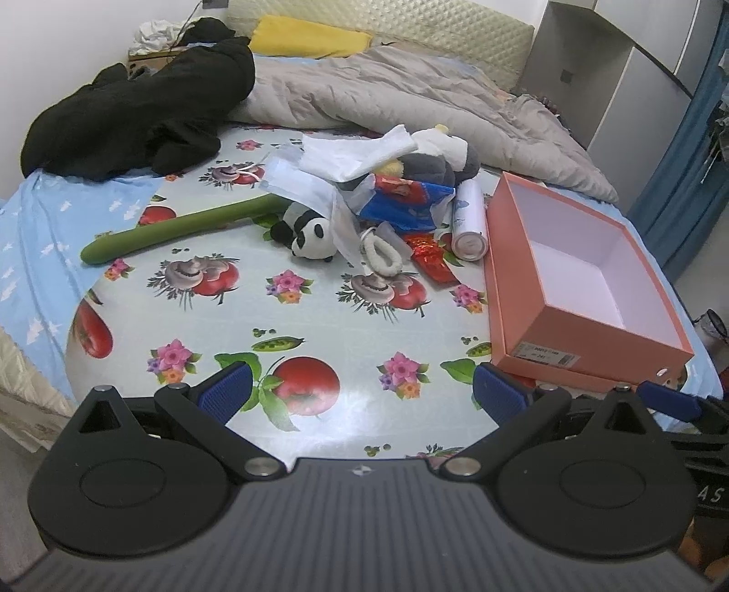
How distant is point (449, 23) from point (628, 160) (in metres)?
1.433

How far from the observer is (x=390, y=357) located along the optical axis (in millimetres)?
380

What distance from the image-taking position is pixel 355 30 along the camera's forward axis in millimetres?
1526

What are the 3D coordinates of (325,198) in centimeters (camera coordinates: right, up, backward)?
(-5.1, 12.3, -46.0)

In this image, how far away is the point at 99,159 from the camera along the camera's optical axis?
47.9cm

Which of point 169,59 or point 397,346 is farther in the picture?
point 169,59

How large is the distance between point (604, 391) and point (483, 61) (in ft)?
6.495

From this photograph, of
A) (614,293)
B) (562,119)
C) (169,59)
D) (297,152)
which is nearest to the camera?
(297,152)

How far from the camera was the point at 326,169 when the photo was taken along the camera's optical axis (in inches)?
18.72

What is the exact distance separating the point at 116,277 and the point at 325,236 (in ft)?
0.947

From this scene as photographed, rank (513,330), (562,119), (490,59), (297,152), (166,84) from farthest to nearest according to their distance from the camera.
(562,119) → (490,59) → (166,84) → (297,152) → (513,330)

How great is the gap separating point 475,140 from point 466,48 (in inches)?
53.09

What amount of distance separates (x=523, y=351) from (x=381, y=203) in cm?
27.8

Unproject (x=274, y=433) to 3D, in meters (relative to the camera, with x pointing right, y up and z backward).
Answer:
(-0.083, -0.137, -0.293)

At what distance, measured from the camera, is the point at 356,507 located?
0.048 m

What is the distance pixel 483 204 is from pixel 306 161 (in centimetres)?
31.8

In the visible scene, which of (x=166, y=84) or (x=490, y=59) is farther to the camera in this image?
(x=490, y=59)

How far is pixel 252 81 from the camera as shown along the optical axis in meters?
0.646

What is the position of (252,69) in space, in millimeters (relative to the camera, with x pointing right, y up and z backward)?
(-247, 486, -619)

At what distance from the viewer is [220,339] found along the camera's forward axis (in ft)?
1.148

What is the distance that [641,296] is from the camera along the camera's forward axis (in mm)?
458

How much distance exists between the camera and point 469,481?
0.055 metres

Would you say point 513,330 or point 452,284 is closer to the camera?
point 513,330
